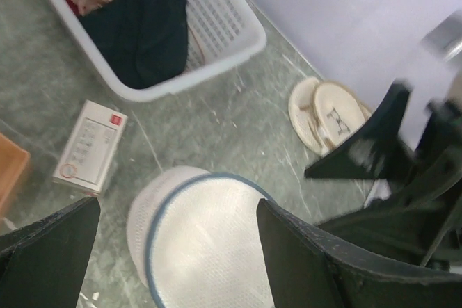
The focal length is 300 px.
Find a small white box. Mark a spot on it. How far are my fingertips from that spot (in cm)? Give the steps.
Where the fingertips would meet: pixel (176, 204), depth ≈ 14.9 cm
Small white box: pixel (82, 169), depth ≈ 35.2 cm
Forward = object depth − fingertip depth = 35.2 − 14.9 = 20.3 cm
Right of the fingertips ≈ -11.9 cm
Down from the fingertips ≈ -1.6 cm
Total distance = √(forward² + right² + down²) = √(20.3² + (-11.9)² + (-1.6)²) = 23.6 cm
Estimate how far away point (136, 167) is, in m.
0.416
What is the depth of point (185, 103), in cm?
48.0
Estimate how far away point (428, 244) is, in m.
0.210
